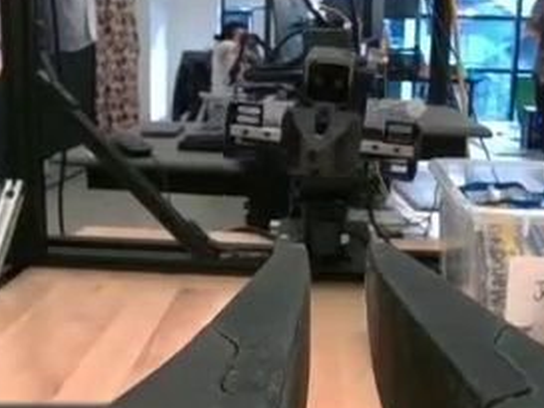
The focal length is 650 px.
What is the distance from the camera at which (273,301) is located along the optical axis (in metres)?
0.083

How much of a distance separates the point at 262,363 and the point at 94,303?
26.38 inches

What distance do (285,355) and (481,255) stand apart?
49.4 centimetres

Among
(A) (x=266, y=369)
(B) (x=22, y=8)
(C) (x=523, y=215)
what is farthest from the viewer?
(B) (x=22, y=8)

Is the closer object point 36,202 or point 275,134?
point 275,134

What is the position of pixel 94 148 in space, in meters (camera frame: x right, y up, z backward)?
(-0.208, 0.066, -0.762)

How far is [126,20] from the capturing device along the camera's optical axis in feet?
17.076

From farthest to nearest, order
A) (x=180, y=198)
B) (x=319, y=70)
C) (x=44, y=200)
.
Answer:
1. (x=180, y=198)
2. (x=44, y=200)
3. (x=319, y=70)

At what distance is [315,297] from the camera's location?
28.91 inches

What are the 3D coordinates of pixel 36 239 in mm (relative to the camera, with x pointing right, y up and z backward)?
(-287, -43, -802)

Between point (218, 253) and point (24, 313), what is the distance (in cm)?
23.0

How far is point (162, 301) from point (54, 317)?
0.111 metres

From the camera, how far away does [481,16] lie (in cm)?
511.2

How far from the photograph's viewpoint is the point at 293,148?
0.582 meters

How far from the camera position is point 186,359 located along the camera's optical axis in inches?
2.69

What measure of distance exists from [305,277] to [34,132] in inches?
28.54

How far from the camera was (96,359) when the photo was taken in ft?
1.901

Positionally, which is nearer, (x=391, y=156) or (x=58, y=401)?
(x=58, y=401)

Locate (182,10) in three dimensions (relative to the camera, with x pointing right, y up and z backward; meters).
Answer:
(-0.759, 1.642, -5.418)

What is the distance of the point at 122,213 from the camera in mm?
945

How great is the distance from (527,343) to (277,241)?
77.5 centimetres

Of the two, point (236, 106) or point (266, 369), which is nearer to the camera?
point (266, 369)

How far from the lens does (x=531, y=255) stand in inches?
20.38
